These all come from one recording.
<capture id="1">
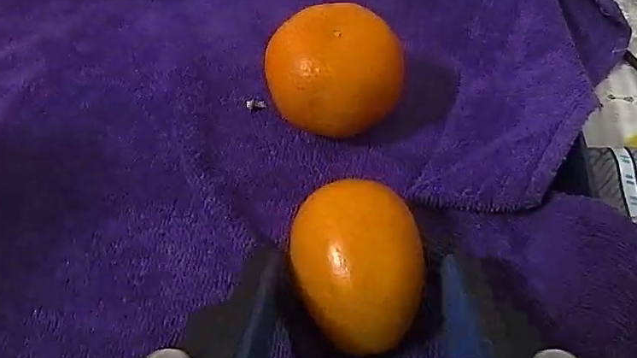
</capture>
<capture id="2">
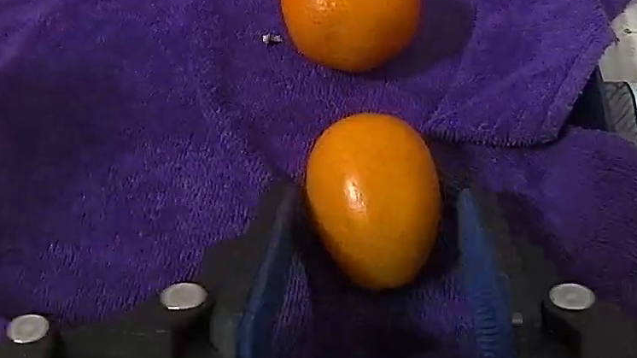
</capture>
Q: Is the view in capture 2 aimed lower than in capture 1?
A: Yes
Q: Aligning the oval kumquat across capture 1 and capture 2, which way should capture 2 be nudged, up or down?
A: Down
